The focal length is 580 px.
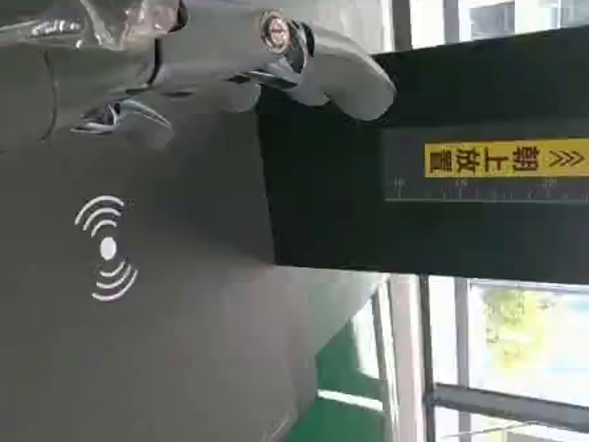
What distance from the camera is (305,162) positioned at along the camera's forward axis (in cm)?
41.6

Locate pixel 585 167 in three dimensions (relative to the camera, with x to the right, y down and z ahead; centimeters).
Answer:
(16.3, -3.0, 34.2)

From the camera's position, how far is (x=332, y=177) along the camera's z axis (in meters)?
0.411

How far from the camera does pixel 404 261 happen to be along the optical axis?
40.7cm

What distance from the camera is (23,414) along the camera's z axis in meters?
0.234

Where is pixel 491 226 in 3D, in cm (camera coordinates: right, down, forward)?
(12.3, 0.4, 37.6)

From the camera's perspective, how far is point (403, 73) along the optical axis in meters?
0.368

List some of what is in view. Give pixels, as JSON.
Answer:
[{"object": "platform", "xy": [77, 360]}]

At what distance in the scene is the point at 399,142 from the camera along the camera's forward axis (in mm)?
382

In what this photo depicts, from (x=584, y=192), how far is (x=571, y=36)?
0.286 feet

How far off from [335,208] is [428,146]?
80mm

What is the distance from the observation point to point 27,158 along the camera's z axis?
23.7 cm

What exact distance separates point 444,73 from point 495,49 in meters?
0.031

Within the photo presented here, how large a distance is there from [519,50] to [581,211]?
99mm

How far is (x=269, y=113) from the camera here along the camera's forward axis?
41.9 cm
